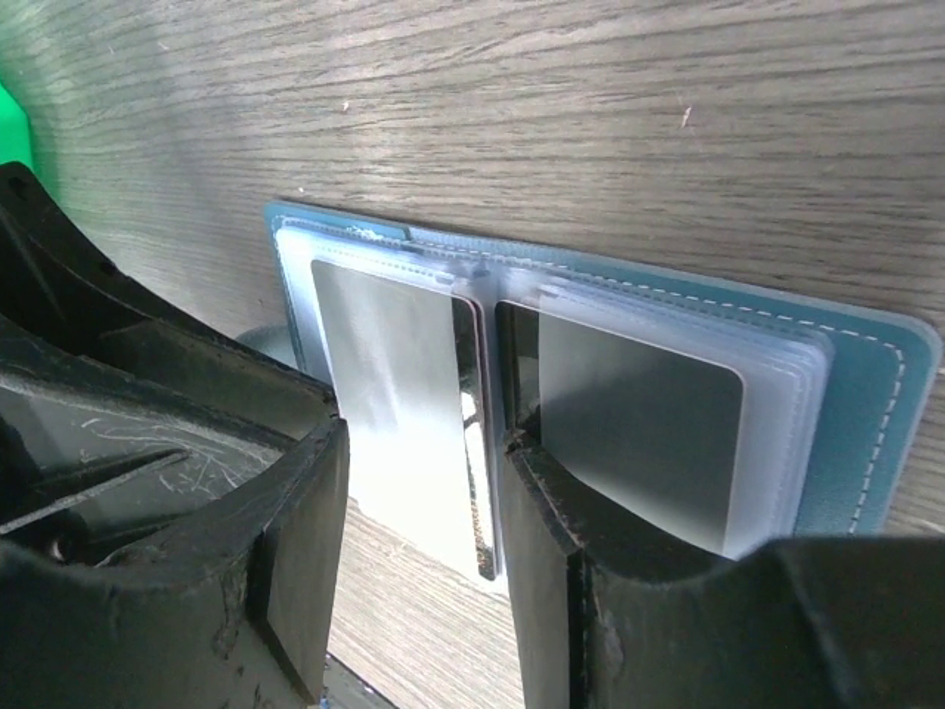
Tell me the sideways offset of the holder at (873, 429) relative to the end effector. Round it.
right: 0.07 m
